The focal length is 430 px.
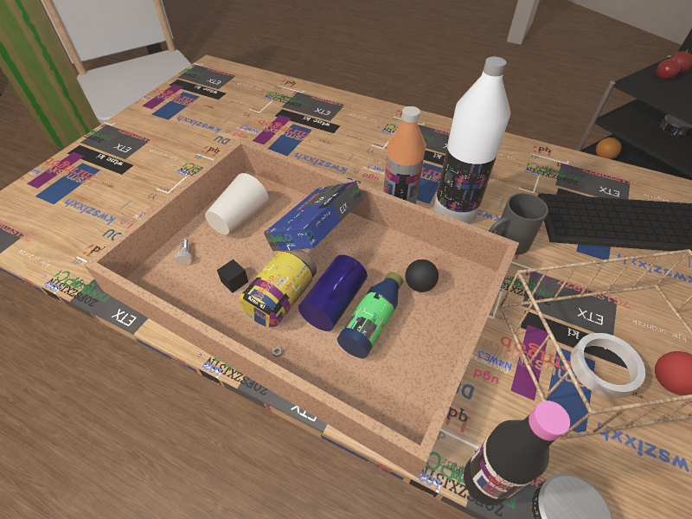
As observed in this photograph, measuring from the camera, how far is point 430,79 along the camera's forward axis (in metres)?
2.669

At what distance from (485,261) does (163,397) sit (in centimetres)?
111.8

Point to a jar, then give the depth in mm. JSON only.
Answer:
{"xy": [278, 287], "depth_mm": 665}

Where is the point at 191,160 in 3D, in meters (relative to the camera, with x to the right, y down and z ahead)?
(-0.356, -0.229, 0.988)

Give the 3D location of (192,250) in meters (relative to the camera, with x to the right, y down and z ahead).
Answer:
(-0.290, -0.017, 0.809)

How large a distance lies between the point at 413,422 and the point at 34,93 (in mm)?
2266

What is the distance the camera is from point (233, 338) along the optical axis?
68.9cm

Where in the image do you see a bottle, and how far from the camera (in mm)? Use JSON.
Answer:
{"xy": [515, 454], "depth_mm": 426}

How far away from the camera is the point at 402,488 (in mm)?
1204

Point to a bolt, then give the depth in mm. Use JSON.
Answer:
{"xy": [183, 255], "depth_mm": 765}

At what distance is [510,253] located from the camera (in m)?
0.710

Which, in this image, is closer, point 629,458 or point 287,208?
point 629,458

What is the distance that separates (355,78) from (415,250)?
217.5cm

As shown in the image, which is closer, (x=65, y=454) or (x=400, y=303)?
(x=400, y=303)

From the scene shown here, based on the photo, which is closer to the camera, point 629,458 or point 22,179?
point 629,458

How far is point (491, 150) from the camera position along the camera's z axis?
0.719 meters

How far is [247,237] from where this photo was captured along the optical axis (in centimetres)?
83.0

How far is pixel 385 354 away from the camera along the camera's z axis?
0.672 m

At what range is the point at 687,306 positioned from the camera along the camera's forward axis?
2.406 ft

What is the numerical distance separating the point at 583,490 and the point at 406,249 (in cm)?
45.3
